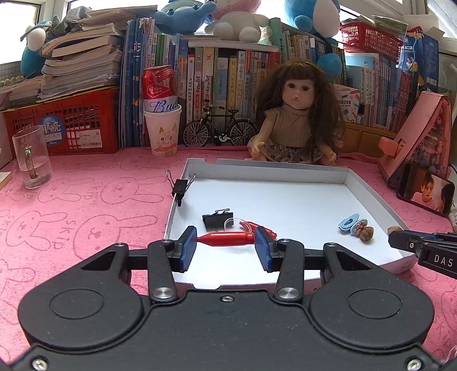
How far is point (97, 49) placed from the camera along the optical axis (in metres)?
0.317

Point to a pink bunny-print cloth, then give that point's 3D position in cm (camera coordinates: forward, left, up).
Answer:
(71, 223), at (22.0, 20.3, -5.6)

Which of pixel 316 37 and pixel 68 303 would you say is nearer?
pixel 68 303

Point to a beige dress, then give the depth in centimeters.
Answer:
[297, 114], 39.7 centimeters

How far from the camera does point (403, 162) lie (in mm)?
342

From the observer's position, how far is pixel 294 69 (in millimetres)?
348

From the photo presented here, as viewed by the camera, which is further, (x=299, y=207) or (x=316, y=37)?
(x=316, y=37)

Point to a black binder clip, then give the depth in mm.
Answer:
[217,219], 238 mm

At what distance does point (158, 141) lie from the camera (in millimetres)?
402

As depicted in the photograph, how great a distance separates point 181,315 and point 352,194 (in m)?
0.372

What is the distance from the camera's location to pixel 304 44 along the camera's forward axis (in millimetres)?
448

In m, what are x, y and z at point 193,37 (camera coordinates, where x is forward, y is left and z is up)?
(0.397, 0.075, 0.320)

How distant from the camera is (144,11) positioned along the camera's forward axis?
34.2 cm

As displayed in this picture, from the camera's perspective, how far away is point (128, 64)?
1.212 feet

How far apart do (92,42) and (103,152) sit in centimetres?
25.0

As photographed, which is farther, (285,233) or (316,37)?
(316,37)

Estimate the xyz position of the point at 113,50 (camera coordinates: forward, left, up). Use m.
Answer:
(0.337, 0.236, 0.269)

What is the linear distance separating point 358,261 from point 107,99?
474 millimetres

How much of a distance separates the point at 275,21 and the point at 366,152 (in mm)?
436

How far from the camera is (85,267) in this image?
6.9cm

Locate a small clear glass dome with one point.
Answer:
[235, 223]

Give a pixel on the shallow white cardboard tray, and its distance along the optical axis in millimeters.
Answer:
(269, 168), 349 millimeters
